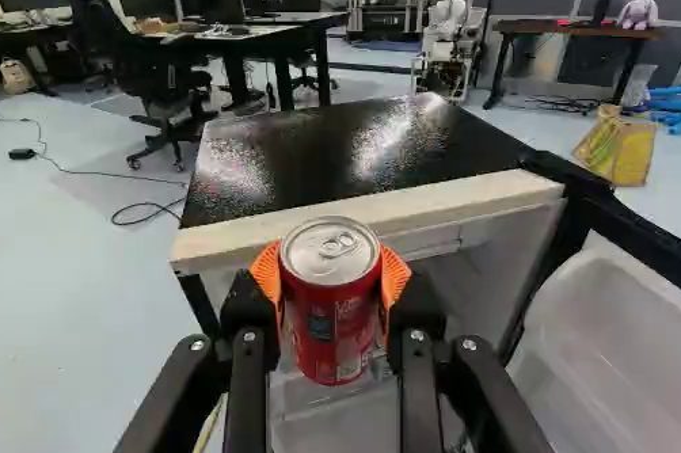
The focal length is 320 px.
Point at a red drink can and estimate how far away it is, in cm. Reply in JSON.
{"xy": [328, 254], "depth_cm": 16.0}
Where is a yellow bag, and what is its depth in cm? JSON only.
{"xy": [615, 151], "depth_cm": 179.6}
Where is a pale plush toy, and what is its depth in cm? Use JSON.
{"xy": [639, 15], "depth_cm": 211.7}
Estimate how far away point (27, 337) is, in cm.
116.7
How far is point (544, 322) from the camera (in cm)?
37.2
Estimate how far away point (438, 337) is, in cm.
13.1
